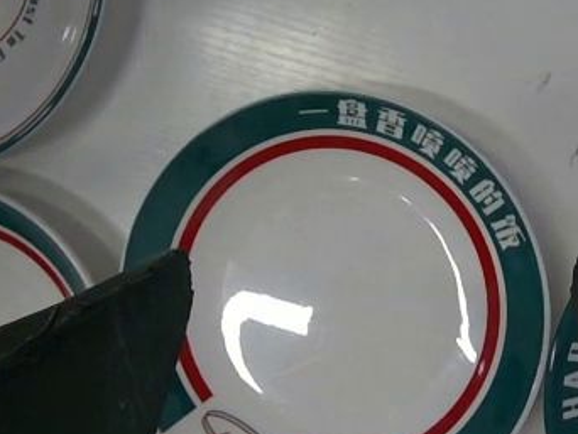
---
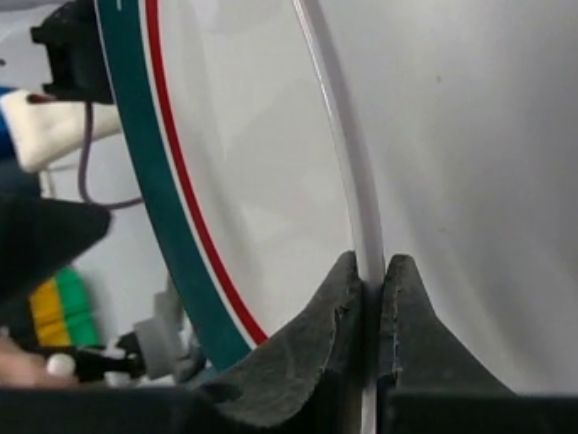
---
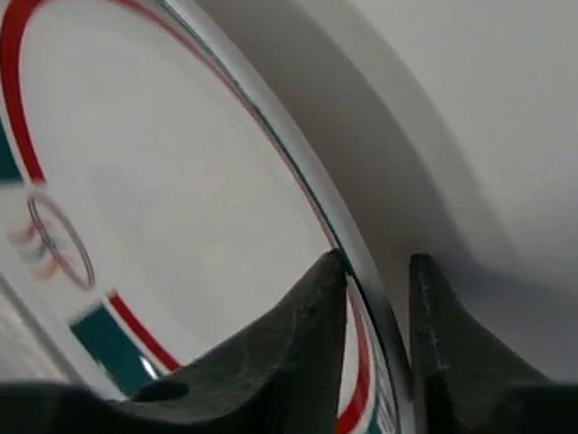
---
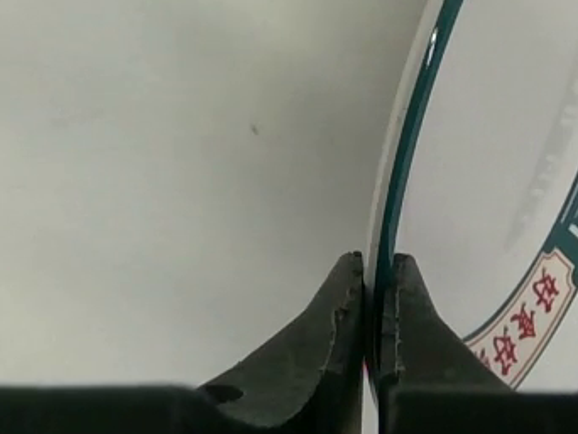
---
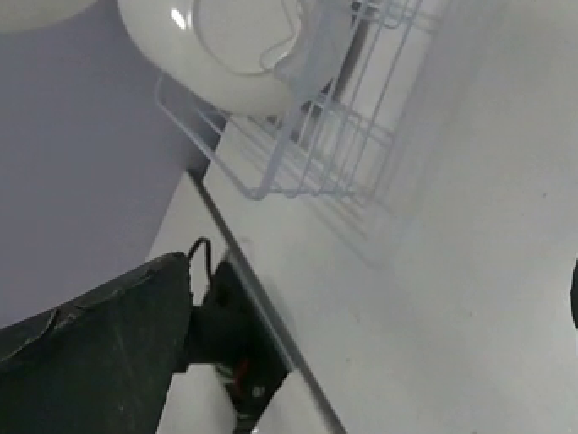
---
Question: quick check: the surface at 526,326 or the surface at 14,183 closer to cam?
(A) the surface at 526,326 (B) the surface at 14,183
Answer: (A)

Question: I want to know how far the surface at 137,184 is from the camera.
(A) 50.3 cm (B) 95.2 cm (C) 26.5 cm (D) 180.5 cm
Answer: (B)

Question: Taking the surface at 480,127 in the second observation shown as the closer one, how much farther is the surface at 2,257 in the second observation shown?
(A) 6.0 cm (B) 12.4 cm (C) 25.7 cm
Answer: (A)

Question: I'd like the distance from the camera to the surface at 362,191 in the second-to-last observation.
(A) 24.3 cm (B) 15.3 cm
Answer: (A)

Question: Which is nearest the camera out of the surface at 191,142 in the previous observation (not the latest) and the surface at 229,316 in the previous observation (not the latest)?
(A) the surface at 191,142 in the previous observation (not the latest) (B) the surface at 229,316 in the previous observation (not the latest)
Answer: (A)

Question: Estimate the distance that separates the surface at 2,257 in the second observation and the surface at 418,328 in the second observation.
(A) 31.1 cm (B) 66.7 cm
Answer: (A)

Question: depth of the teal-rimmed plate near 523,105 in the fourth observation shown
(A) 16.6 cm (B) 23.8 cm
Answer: (B)

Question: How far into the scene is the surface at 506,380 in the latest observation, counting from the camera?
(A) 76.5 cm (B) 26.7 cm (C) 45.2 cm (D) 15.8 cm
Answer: (C)

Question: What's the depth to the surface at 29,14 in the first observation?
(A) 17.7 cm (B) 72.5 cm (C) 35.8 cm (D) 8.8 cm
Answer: (C)

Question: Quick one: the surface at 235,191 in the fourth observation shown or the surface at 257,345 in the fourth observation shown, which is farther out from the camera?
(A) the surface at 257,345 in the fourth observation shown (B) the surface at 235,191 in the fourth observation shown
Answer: (A)

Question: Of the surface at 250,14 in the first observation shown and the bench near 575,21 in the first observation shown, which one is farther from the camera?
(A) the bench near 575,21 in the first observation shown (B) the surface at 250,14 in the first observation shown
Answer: (B)

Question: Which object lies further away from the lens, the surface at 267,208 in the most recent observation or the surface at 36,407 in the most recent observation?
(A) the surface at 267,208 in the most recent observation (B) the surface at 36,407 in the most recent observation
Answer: (A)

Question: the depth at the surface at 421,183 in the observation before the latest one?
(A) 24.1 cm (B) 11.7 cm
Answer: (A)

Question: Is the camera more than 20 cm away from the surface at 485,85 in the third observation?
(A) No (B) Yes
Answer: (A)

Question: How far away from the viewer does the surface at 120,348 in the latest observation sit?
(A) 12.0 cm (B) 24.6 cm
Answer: (A)

